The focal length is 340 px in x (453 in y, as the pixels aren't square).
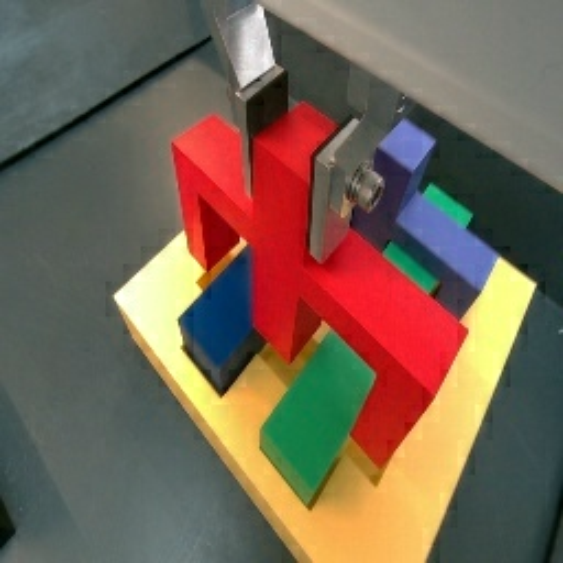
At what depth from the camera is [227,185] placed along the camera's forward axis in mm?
165

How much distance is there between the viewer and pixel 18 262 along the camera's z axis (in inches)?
12.47

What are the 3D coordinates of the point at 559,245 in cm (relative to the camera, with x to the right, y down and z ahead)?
(25.5, -2.4, 30.5)

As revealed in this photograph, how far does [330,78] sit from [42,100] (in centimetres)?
32.6

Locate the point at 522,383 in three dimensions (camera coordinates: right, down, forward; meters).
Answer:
(0.211, 0.066, 0.290)

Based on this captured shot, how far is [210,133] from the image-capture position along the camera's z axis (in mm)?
183

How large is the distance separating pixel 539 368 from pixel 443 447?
0.508 feet

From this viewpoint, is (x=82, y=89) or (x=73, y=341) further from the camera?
(x=82, y=89)

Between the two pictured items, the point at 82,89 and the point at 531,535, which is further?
the point at 82,89

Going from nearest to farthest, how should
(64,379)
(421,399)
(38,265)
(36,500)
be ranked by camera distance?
(421,399) < (36,500) < (64,379) < (38,265)

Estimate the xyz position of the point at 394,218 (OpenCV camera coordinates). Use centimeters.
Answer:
(8.2, -3.2, 23.4)

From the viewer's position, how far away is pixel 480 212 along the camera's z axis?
34.4cm

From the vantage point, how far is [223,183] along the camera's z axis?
166 mm

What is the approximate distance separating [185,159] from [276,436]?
0.119 meters

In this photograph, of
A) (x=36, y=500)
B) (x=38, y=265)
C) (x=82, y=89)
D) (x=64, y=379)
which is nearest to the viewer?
(x=36, y=500)

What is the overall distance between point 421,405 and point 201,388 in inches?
5.44

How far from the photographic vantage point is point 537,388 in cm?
28.9

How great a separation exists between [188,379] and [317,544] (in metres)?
0.106

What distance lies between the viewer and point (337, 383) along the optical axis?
0.197 meters

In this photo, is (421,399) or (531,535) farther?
(531,535)

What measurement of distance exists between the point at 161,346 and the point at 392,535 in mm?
165

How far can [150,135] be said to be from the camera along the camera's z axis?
40.1 centimetres

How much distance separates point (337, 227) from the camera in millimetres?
131
